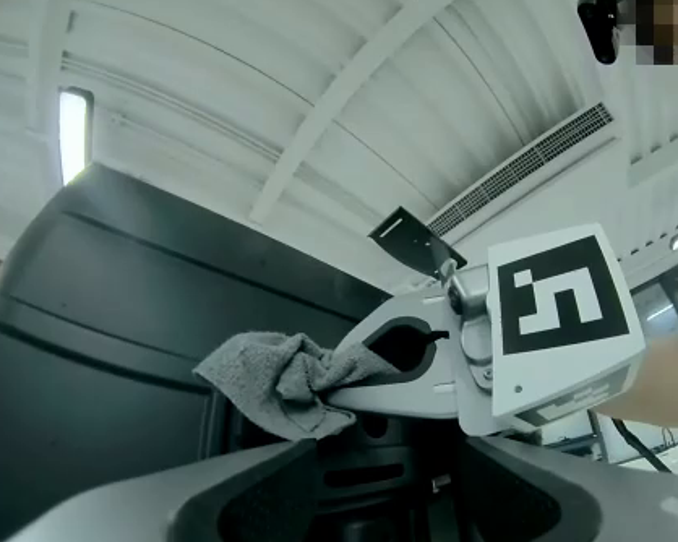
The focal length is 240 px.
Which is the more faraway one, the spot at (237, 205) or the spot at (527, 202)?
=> the spot at (237, 205)
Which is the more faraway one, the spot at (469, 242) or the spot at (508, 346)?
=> the spot at (469, 242)
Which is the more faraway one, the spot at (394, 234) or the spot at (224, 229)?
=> the spot at (394, 234)
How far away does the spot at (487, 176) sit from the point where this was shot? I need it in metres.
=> 1.29 meters
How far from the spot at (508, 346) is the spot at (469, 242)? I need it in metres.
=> 1.74 meters
